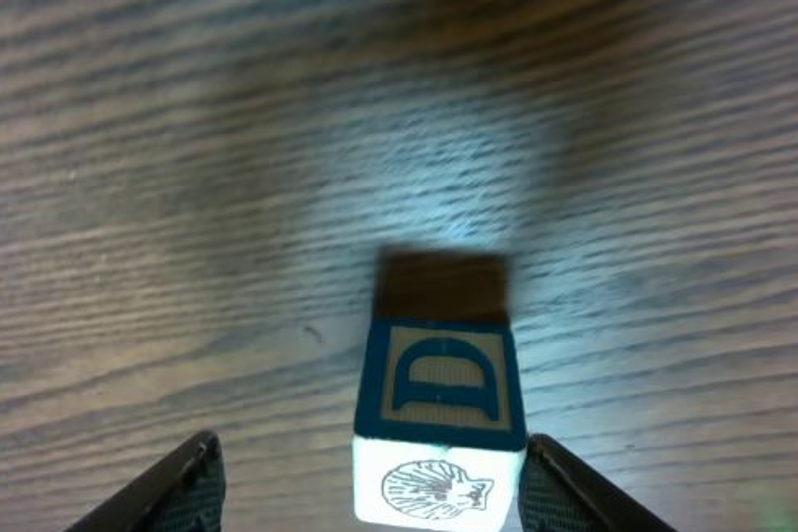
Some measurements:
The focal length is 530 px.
How wide is the blue-and-white block seen at column 441, row 418 where the fingers would close on it?
=> I'd say 2.9 cm.
How far back from the lens is the blue-and-white block seen at column 441, row 418?
=> Its depth is about 9.2 cm.
